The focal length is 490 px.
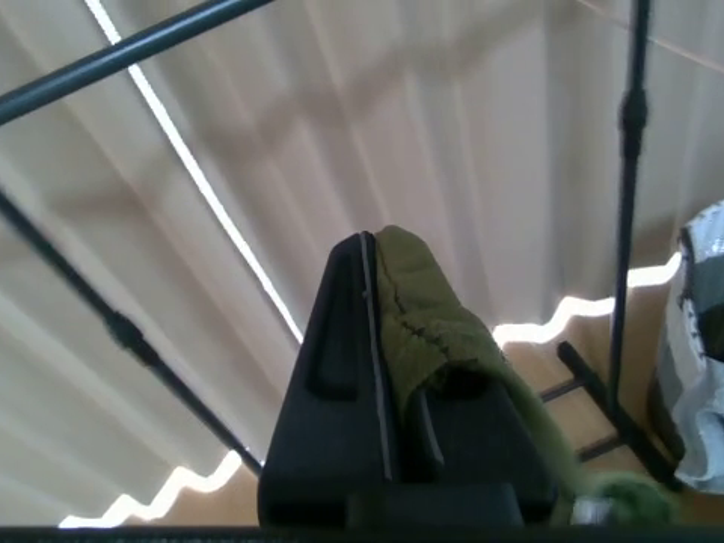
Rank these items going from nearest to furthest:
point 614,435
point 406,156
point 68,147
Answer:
1. point 68,147
2. point 406,156
3. point 614,435

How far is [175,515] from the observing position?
1261mm

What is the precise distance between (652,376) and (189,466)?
1141 millimetres

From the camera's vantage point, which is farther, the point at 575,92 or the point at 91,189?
the point at 575,92

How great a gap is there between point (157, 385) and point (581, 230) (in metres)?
1.01

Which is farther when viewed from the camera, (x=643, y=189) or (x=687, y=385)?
(x=643, y=189)

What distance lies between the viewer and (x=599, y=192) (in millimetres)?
1069

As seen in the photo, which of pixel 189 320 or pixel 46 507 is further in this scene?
pixel 46 507

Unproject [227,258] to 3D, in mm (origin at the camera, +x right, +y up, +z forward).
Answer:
(-256, 24, 917)

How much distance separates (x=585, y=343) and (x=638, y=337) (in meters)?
0.12

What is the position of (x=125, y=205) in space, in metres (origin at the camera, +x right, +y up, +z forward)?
(-0.395, 0.110, 0.799)

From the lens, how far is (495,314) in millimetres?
1247

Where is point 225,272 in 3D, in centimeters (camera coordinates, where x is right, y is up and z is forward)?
(-26.5, -0.2, 93.7)

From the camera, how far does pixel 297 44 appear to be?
0.72 meters

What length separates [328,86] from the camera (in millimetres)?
778

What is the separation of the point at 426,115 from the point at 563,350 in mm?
747

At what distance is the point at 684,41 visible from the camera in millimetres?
920

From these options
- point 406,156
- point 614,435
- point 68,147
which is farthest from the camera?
point 614,435

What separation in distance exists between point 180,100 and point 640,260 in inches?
45.27

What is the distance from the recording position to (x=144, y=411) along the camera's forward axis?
110.8 cm

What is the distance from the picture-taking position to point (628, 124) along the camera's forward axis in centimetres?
65.7

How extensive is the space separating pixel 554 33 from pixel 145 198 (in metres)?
0.73

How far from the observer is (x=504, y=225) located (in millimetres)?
1062
